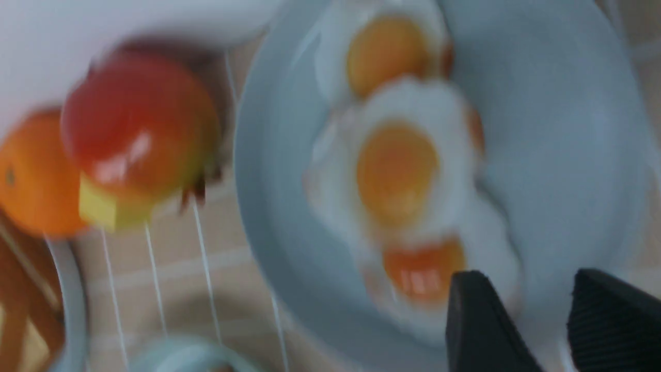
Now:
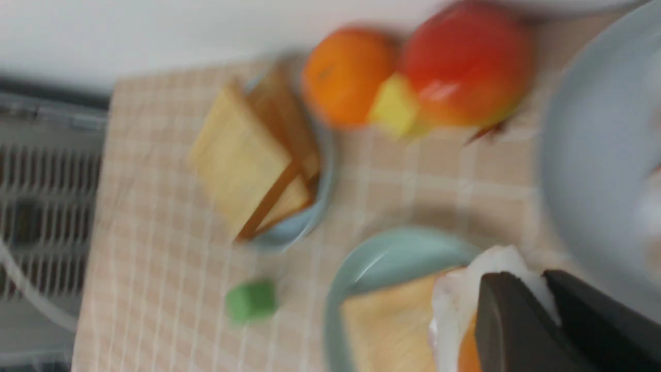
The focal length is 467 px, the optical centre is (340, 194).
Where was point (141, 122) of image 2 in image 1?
out of view
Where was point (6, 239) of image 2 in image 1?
out of view
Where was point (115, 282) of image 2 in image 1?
out of view
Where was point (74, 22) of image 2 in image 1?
out of view
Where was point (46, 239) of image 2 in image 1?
out of view
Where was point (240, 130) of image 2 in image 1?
out of view
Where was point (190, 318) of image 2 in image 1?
out of view
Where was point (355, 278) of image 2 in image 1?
out of view
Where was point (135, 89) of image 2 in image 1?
out of view
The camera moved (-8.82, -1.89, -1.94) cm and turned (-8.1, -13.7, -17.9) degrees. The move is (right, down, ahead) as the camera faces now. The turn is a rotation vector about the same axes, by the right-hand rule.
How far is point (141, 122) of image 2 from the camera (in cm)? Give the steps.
In image 1: out of view, so can't triangulate
Estimated depth ≈ 68.8 cm
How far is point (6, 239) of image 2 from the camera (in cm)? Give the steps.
In image 1: out of view, so can't triangulate
Estimated depth ≈ 92.3 cm
